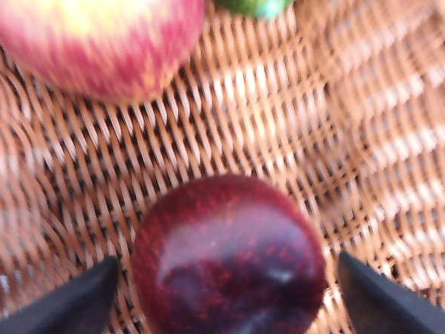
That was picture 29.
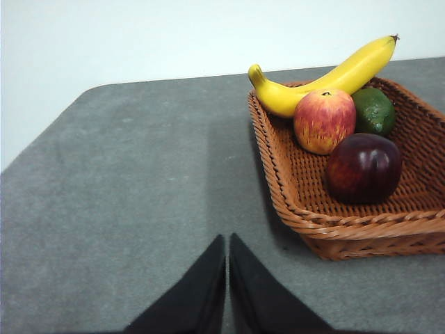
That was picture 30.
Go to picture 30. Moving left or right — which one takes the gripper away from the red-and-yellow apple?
Left
